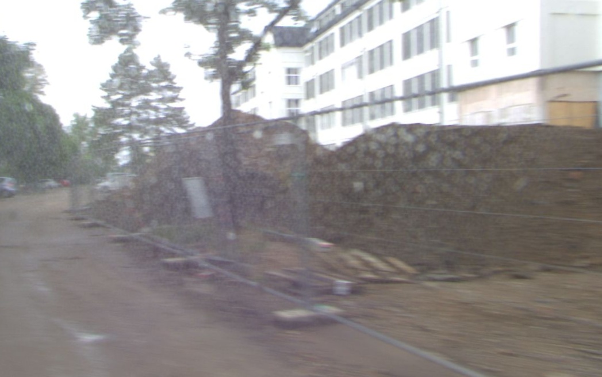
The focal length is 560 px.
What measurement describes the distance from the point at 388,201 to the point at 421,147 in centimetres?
163

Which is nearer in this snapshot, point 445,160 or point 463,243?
point 463,243

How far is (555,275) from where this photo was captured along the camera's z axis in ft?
27.7

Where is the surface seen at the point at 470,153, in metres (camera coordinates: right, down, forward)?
(3.17, -0.64, 11.46)

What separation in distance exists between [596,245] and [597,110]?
2515 cm

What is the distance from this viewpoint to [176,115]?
6775 cm

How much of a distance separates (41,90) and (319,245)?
76646mm

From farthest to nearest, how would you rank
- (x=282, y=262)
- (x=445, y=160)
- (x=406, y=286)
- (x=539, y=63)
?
1. (x=539, y=63)
2. (x=445, y=160)
3. (x=282, y=262)
4. (x=406, y=286)

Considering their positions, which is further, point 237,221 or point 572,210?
point 237,221

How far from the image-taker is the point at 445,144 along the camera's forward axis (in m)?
12.0

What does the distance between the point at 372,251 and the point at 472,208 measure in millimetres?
1841

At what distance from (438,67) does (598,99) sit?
48.8 feet

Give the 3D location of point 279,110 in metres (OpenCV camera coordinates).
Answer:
(-2.84, -9.58, 72.26)

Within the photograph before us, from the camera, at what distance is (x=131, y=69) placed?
7093 cm

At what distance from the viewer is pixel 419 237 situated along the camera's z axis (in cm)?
1003

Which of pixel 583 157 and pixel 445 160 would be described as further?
pixel 445 160

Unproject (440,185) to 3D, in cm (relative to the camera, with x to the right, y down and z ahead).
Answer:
(254, -7, 1107)

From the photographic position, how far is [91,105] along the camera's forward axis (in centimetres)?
6975

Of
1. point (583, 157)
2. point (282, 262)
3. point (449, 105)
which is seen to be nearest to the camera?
point (282, 262)

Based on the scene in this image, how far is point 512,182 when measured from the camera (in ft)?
34.3

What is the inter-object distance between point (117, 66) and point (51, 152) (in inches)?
659

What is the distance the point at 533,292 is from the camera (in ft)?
23.8

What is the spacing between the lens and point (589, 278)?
809cm
